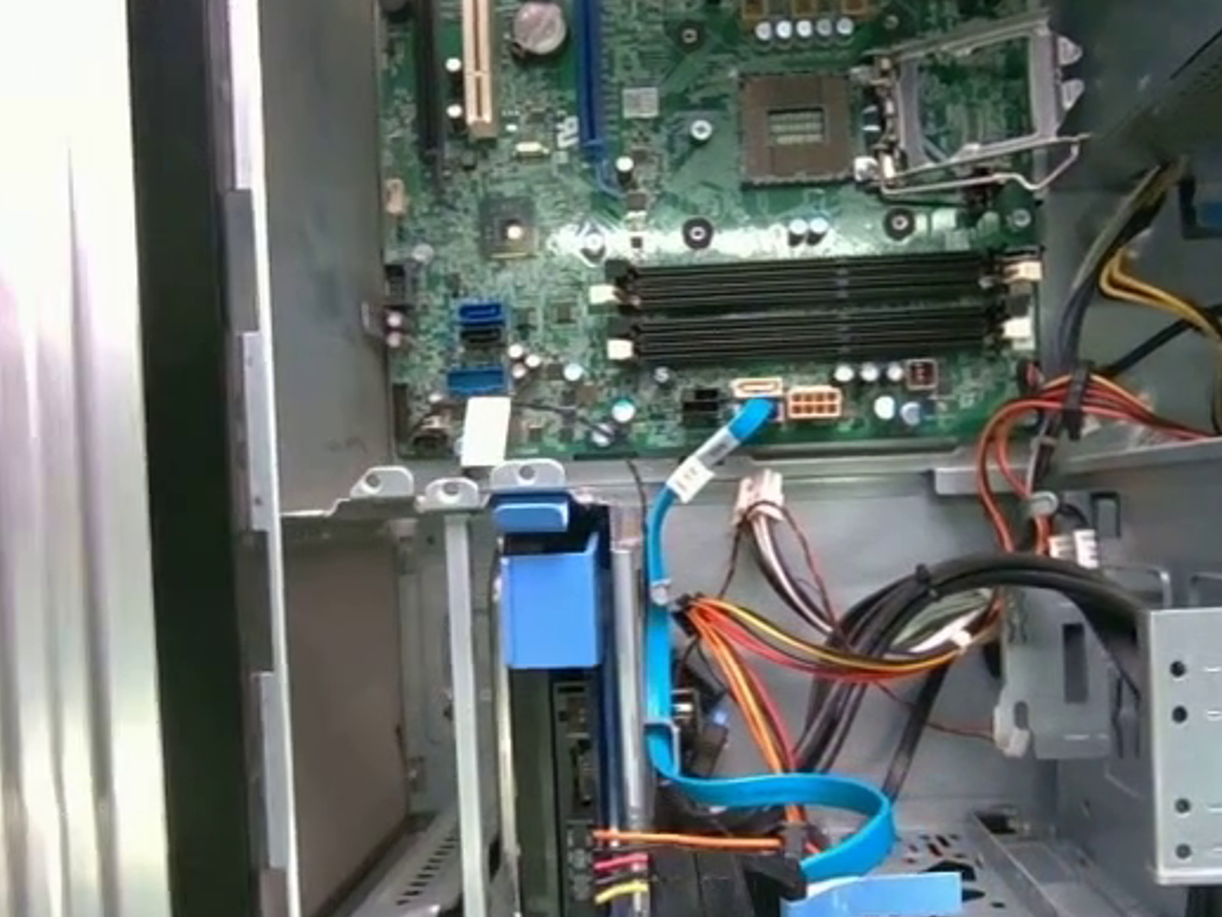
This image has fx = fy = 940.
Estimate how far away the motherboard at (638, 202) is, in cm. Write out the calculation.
Actual size ≈ 24.3 cm
Opposite edges: (384, 202), (1034, 202)
Apparent size = 1034 - 384 = 650 px
Depth = focal length · actual size / apparent size = 940 · 24.3 / 650 = 35.1 cm
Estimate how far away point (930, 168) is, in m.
0.34
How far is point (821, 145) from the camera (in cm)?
34.6
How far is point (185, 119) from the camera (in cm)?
20.2
